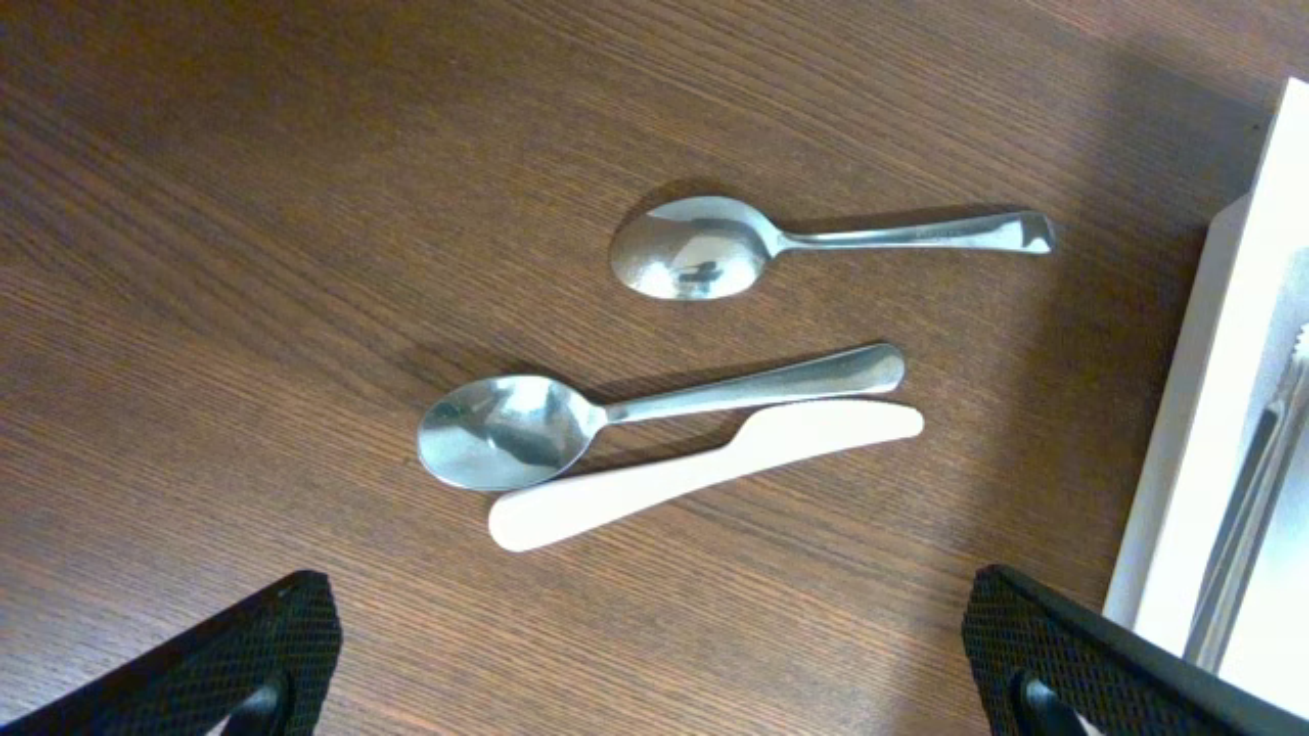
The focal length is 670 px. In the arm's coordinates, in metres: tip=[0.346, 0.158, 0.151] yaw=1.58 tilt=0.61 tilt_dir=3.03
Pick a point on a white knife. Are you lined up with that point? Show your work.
White knife: at (557, 510)
Where the gripper would land, going straight down: (620, 521)
Gap right in the image ≈ -0.024 m
Gap up in the image ≈ 0.004 m
Image right, in the arm's axes = (cos(yaw), sin(yaw)) = (cos(1.58), sin(1.58)) = (-0.009, 1.000)
Image up, in the arm's axes = (-sin(yaw), cos(yaw)) = (-1.000, -0.009)
Move = gap right · image right + gap up · image up = -0.024 · (-0.009, 1.000) + 0.004 · (-1.000, -0.009) = (-0.004, -0.024) m
New position = tip + move = (0.346, 0.158) + (-0.004, -0.024) = (0.342, 0.134) m
Distance to move = √((-0.004)² + (-0.024)²) = 0.024 m
Lined up (within 0.02 m)? 0.024 ≥ 0.02, so no
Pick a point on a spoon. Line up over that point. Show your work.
Spoon: at (692, 252)
Where the gripper would land, going straight down: (620, 521)
Gap right in the image ≈ 0.027 m
Gap up in the image ≈ 0.106 m
Image right, in the arm's axes = (cos(yaw), sin(yaw)) = (cos(1.58), sin(1.58)) = (-0.009, 1.000)
Image up, in the arm's axes = (-sin(yaw), cos(yaw)) = (-1.000, -0.009)
Move = gap right · image right + gap up · image up = 0.027 · (-0.009, 1.000) + 0.106 · (-1.000, -0.009) = (-0.106, 0.026) m
New position = tip + move = (0.346, 0.158) + (-0.106, 0.026) = (0.240, 0.184) m
Distance to move = √((-0.106)² + 0.026²) = 0.109 m
Lined up before moving (within 0.02 m)? 0.109 ≥ 0.02, so no
